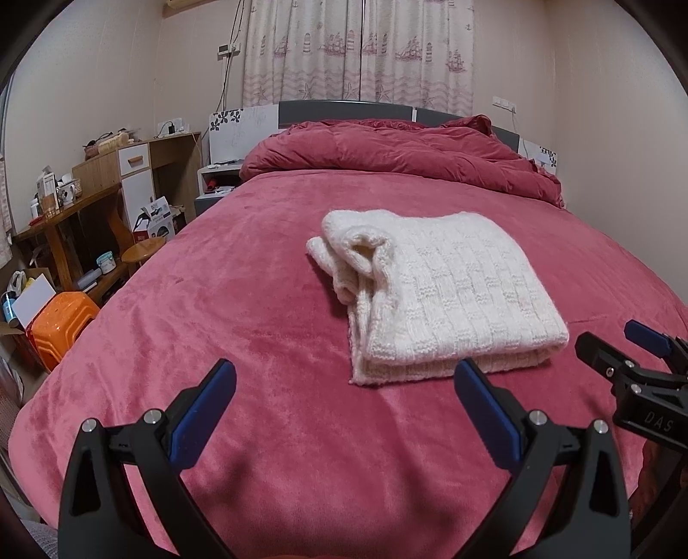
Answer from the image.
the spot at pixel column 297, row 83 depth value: 1430 mm
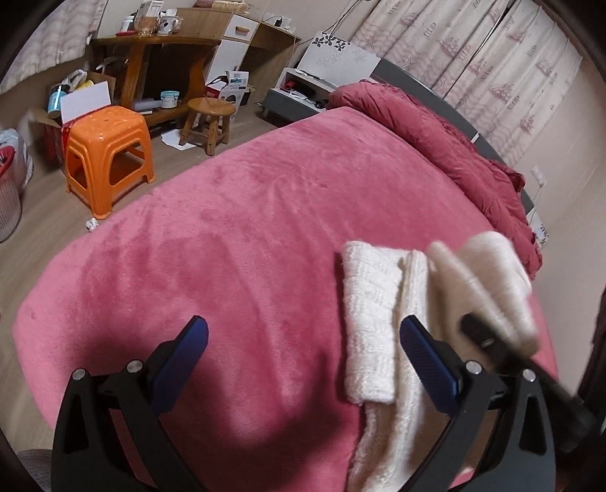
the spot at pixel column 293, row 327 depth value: 154 mm
